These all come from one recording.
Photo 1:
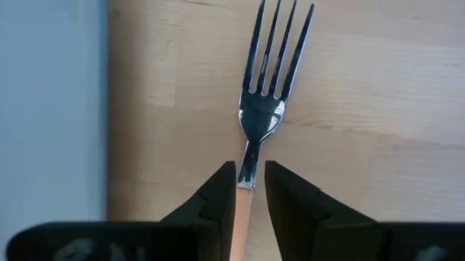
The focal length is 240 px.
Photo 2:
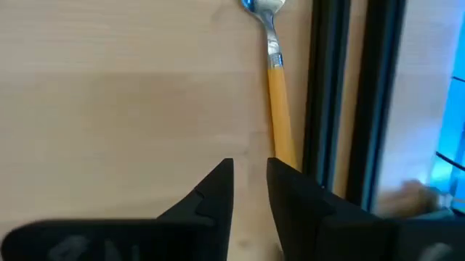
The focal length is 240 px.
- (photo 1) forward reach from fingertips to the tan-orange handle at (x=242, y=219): 6 millimeters
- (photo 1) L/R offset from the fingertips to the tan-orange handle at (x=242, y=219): 5 millimeters left
